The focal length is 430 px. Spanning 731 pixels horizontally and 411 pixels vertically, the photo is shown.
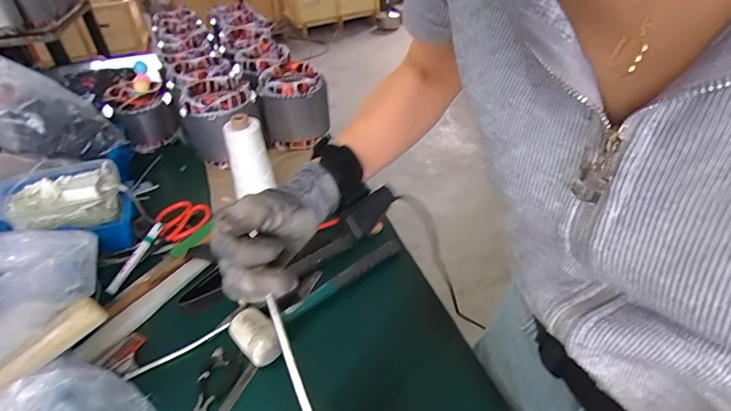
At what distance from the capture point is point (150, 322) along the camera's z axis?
611 millimetres

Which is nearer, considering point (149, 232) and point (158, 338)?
point (158, 338)

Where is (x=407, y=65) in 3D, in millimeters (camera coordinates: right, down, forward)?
(44, -146, 445)

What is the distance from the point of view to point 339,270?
655mm

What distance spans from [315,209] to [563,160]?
0.219 m

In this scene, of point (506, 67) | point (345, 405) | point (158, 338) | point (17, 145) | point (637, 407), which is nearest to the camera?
point (506, 67)

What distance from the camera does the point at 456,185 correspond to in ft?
6.334

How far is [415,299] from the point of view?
24.05 inches

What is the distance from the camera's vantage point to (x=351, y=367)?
1.784 ft

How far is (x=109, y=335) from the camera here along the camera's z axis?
582 mm

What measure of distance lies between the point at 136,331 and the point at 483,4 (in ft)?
1.965

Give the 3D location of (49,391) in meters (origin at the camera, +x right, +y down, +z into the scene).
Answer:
(-0.318, 0.187, 0.432)

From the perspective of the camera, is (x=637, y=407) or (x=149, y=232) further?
(x=149, y=232)

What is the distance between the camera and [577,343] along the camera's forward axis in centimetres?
26.7

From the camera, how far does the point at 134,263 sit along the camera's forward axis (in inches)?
27.14

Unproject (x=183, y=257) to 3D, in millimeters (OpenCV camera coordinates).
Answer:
(-294, 84, 693)

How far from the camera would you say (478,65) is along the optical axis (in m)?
0.246

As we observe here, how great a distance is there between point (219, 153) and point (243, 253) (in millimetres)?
639

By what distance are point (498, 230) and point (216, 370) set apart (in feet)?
5.046

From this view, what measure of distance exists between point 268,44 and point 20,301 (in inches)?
35.11

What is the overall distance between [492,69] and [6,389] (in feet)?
1.793

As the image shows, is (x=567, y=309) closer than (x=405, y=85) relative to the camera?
Yes

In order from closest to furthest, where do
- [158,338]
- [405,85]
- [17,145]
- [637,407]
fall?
1. [637,407]
2. [405,85]
3. [158,338]
4. [17,145]
